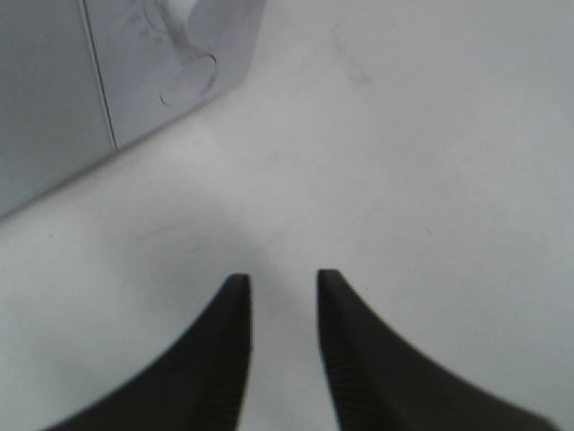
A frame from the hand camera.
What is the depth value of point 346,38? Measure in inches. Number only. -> 13.5
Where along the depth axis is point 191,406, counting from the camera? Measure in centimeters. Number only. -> 6.4
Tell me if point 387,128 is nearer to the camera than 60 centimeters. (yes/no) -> yes
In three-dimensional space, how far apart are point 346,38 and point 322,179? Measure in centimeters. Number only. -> 12.6
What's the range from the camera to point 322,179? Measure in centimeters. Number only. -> 28.7
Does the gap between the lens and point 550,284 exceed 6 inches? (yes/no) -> yes
